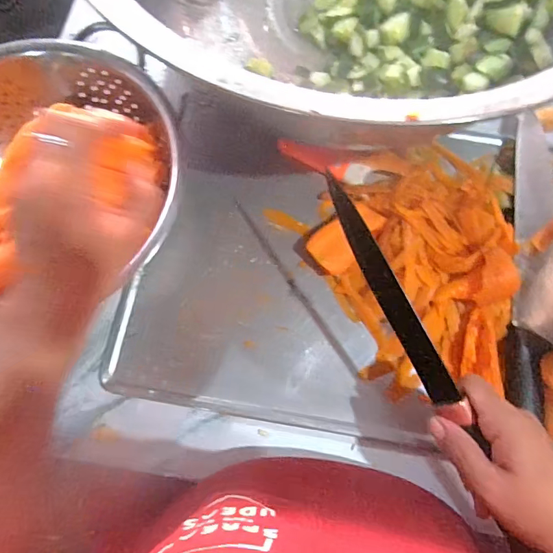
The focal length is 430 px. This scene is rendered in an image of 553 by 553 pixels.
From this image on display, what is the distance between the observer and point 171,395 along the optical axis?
1.321 feet

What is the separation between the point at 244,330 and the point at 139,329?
0.100 meters

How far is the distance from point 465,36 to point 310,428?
40.9cm

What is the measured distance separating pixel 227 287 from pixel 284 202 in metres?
0.105

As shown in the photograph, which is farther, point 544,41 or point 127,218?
point 544,41

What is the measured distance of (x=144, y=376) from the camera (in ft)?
1.332

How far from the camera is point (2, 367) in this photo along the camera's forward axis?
255 mm

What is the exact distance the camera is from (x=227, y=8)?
20.18 inches

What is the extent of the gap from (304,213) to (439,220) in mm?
132

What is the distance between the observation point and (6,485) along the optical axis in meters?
0.246

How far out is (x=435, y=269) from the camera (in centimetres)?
39.3

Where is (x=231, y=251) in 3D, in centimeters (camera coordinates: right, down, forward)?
(-4.5, -2.6, 44.2)

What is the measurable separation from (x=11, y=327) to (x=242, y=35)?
16.26 inches

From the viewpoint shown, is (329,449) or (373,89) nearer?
(329,449)

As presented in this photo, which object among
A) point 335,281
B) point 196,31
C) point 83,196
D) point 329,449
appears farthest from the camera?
point 196,31

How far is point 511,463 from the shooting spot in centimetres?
27.7

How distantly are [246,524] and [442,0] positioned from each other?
489 mm

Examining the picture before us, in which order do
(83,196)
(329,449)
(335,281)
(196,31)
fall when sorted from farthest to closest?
(196,31), (335,281), (329,449), (83,196)

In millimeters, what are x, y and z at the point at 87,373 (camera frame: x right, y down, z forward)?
(-176, 90, 413)

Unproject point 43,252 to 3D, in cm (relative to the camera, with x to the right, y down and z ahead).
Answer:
(-12.9, -1.3, 24.5)

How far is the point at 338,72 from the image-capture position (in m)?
0.475

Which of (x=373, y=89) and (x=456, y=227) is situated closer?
(x=456, y=227)

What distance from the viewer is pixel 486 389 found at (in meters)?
0.304
